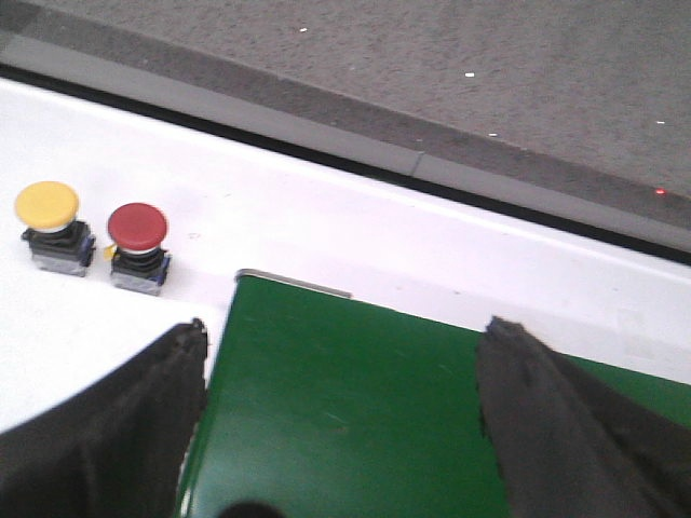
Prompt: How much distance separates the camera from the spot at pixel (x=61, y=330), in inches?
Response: Roughly 14.7 inches.

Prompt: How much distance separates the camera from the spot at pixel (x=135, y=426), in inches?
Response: Roughly 3.2 inches.

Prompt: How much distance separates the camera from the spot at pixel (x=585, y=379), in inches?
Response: Roughly 3.4 inches.

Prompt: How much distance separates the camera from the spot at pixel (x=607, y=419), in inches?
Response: Roughly 2.9 inches.

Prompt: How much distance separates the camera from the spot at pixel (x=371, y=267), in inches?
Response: Roughly 18.3 inches.

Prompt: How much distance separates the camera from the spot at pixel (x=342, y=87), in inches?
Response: Roughly 17.6 inches.

